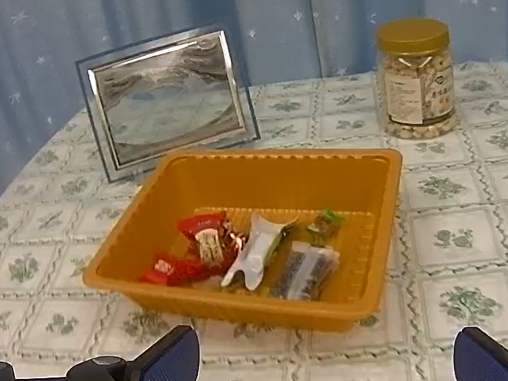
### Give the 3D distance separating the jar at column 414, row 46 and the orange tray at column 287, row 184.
Looks like 22.9 centimetres.

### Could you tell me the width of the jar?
About 9.4 centimetres across.

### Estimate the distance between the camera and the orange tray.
Approximately 55.8 centimetres.

